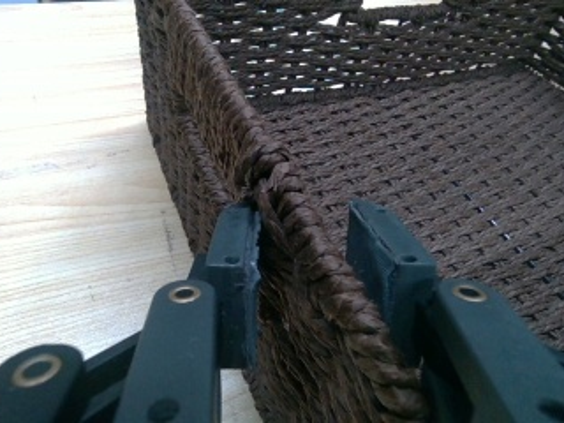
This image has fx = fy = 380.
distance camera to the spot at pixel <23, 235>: 200 millimetres
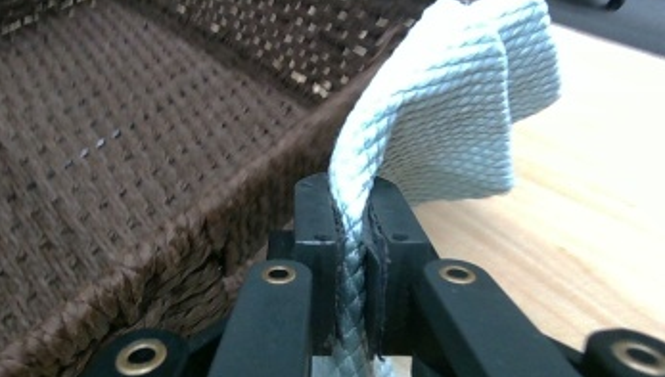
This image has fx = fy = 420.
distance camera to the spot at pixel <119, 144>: 271 millimetres
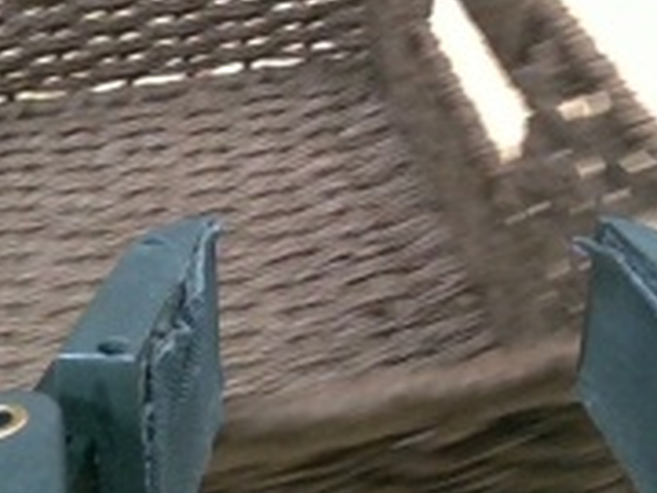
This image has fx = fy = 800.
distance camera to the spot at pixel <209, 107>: 335 millimetres
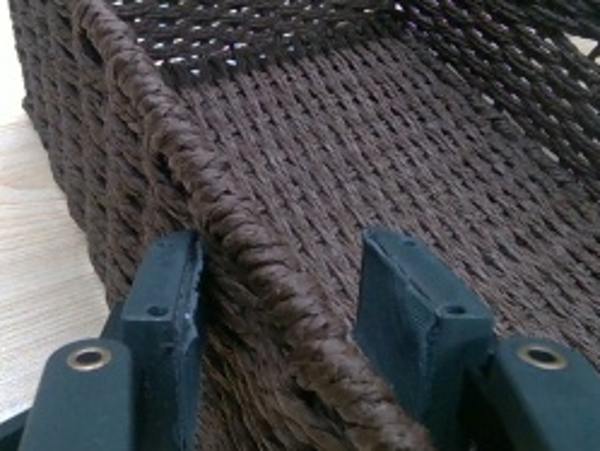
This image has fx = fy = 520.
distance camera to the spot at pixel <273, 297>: 79 millimetres
